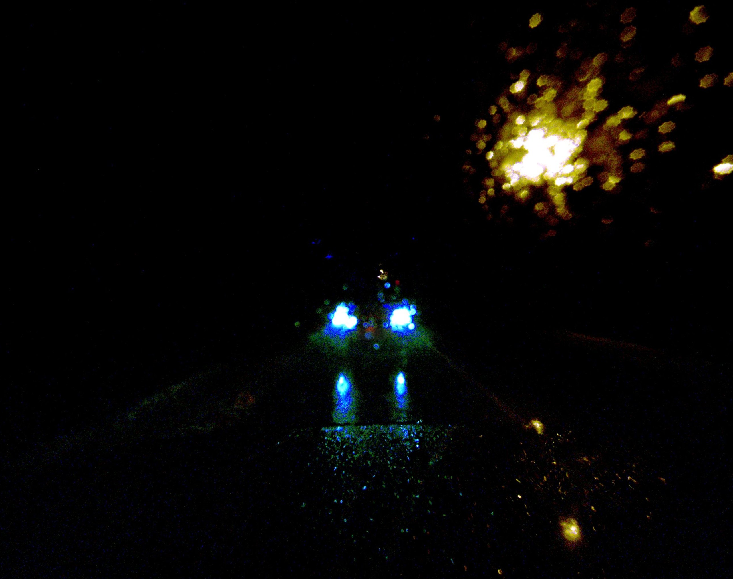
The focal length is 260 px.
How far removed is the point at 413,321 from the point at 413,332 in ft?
10.5

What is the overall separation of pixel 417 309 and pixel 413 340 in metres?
12.2

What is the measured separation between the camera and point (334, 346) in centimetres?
654

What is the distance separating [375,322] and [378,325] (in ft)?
0.31

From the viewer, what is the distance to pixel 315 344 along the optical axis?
810cm

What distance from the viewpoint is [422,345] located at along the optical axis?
742 centimetres

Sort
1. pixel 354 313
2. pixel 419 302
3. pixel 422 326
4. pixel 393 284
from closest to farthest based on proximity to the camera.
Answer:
1. pixel 354 313
2. pixel 422 326
3. pixel 419 302
4. pixel 393 284

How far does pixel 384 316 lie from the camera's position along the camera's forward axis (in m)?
6.37

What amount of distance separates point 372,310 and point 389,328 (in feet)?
2.80

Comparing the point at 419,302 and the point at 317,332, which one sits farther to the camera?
the point at 419,302

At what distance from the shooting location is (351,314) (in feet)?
21.7

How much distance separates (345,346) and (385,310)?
146cm

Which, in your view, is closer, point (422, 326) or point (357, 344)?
point (357, 344)

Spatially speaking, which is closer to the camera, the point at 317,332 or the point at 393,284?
the point at 317,332

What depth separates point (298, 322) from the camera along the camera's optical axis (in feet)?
42.3

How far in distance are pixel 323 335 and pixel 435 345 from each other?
4142 millimetres

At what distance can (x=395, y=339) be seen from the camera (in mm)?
6090

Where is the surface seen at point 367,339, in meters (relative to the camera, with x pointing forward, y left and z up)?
(5.98, -0.02, -1.16)

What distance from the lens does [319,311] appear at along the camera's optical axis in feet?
60.2

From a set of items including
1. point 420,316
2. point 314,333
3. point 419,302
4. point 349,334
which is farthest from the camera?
point 419,302

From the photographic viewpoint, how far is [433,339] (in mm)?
8412

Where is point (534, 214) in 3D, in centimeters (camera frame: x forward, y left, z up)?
(1131, -733, 325)

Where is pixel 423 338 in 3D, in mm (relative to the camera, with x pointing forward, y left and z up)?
(8497, -1855, -1608)
